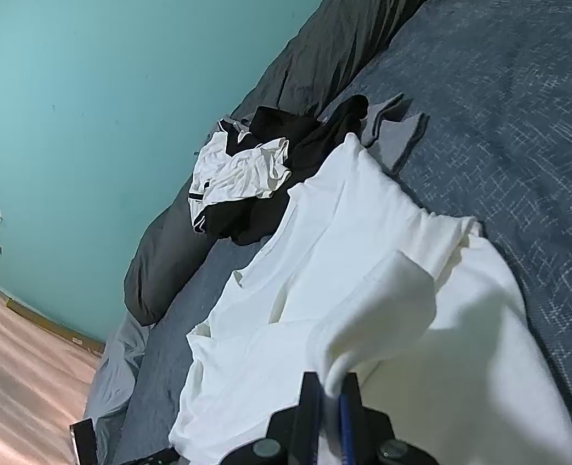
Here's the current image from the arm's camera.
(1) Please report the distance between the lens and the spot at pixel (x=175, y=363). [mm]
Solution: 659 mm.
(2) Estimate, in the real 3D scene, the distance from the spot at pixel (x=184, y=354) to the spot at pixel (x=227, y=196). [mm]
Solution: 327 mm.
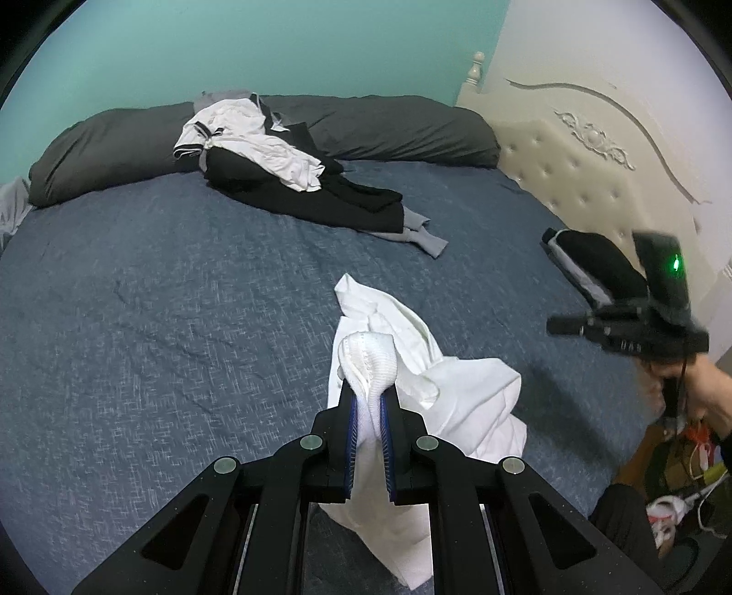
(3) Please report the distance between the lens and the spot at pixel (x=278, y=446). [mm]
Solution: 267 mm.
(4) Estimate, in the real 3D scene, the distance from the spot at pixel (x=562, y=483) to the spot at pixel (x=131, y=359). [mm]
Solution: 614 mm.
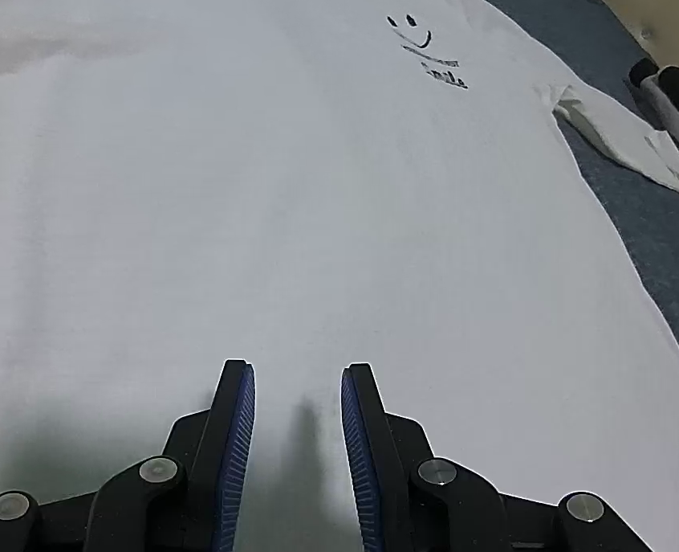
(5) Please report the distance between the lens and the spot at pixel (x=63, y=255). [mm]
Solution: 134 mm.
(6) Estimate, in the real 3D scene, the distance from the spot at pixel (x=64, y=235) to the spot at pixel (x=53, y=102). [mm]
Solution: 58 mm.
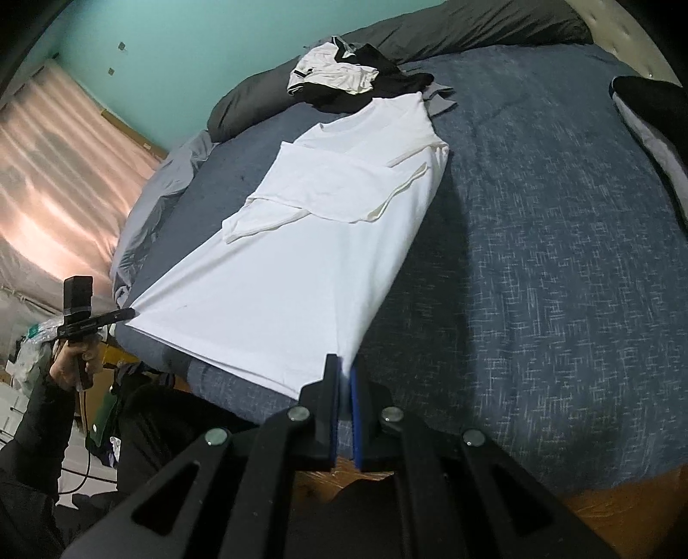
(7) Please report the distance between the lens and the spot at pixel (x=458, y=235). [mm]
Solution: 290 mm.
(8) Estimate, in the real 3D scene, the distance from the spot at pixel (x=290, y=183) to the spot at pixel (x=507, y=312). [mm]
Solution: 460 mm.
